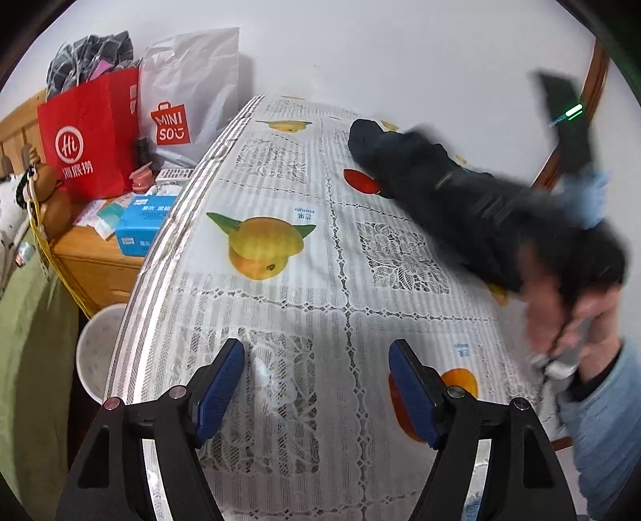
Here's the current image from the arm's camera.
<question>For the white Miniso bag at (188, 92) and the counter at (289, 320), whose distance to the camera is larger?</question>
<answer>the white Miniso bag</answer>
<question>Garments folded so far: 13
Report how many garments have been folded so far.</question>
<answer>13 garments</answer>
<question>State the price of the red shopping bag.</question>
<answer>Can't tell from the photo</answer>
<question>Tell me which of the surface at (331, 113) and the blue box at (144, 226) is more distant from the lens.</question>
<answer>the surface at (331, 113)</answer>
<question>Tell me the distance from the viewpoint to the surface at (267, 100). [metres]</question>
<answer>0.40 m</answer>
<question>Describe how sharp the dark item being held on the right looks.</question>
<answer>Blurred by motion</answer>
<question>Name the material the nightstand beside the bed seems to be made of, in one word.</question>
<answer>Wood</answer>
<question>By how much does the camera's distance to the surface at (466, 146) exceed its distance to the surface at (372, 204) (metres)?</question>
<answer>0.31 m</answer>
